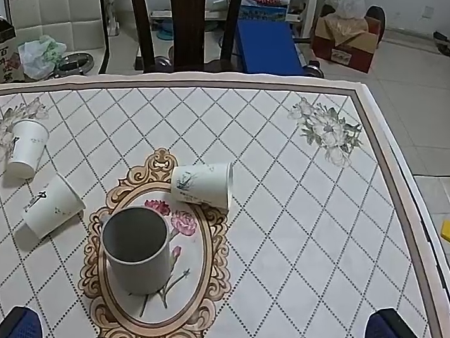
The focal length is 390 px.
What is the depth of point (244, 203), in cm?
61.2
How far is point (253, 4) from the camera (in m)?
1.941
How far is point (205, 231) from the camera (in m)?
0.578
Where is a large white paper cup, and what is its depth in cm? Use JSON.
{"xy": [199, 182], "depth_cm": 56.5}
